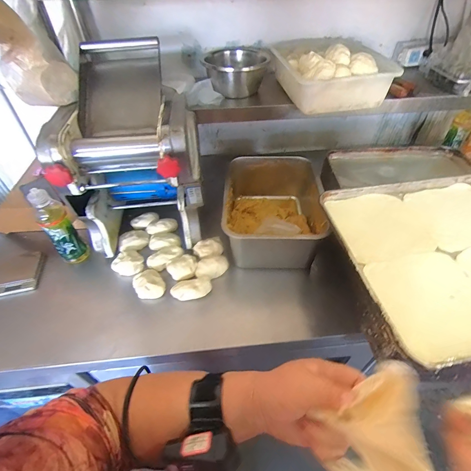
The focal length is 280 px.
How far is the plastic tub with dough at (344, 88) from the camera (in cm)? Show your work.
Opposite edges: (277, 80), (403, 68)
Real span ≈ 36.4 cm
Span in pixels = √((403 - 277)² + (80 - 68)²) = 127 px
Distance = focal length × real span / span in pixels = 280 × 36.4 / 127 = 80.3 cm
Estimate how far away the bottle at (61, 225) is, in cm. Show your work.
Opposite edges: (35, 187), (79, 262)
Real span ≈ 21.9 cm
Span in pixels = √((79 - 35)² + (262 - 187)²) = 87 px
Distance = focal length × real span / span in pixels = 280 × 21.9 / 87 = 70.5 cm
